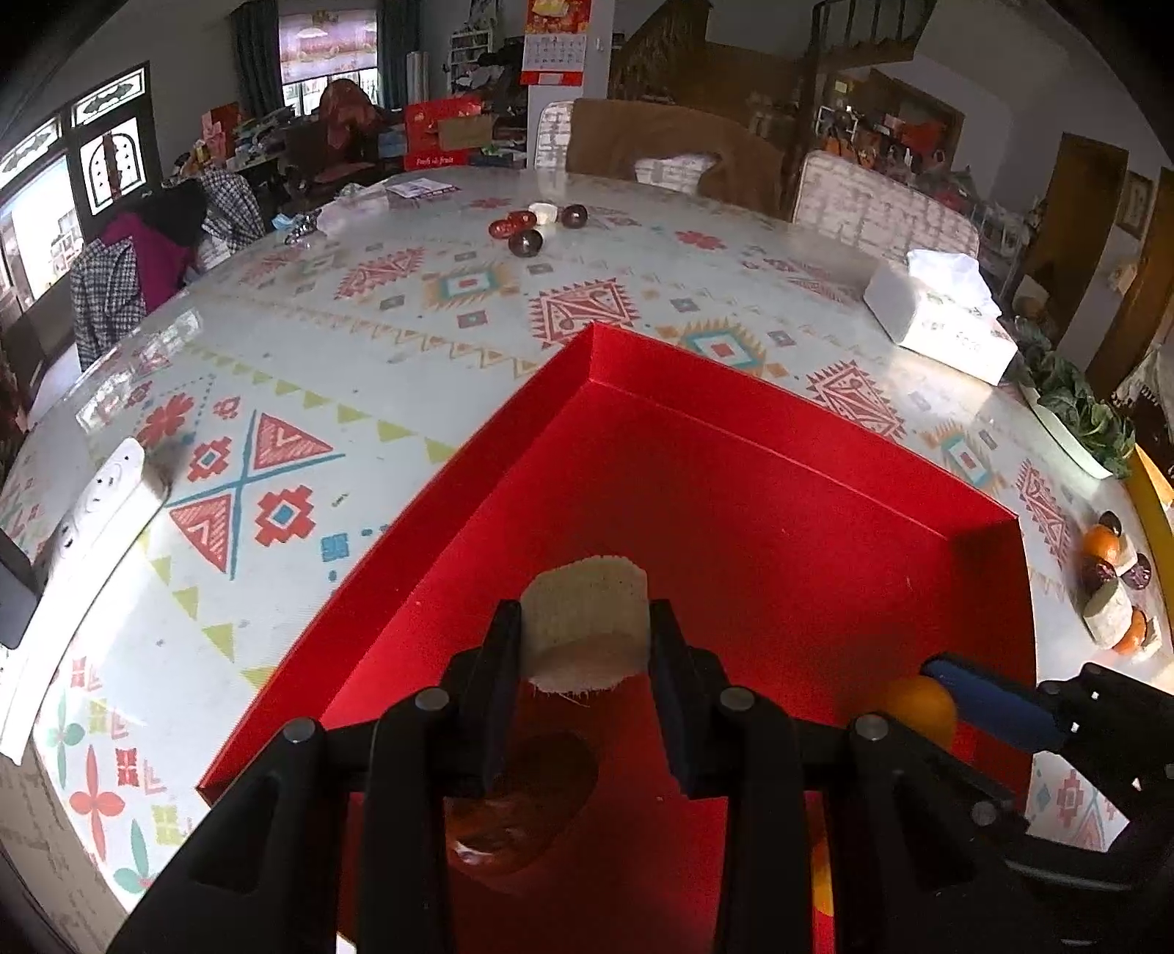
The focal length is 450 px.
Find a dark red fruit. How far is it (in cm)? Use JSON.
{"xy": [513, 799], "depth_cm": 8.6}
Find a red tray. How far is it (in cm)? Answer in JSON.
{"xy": [734, 470], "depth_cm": 18.8}
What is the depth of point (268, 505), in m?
0.166
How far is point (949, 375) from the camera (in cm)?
28.6
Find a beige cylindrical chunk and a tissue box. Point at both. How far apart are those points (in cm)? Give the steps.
Beige cylindrical chunk: at (587, 608), depth ~ 9.9 cm
Tissue box: at (939, 323), depth ~ 26.3 cm
Difference across the image ~ 33.1 cm
Depth difference = 26.3 - 9.9 = 16.4 cm
Distance = sqrt(difference across the image**2 + depth difference**2) = sqrt(33.1**2 + 16.4**2) = 36.9 cm
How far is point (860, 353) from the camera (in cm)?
28.0
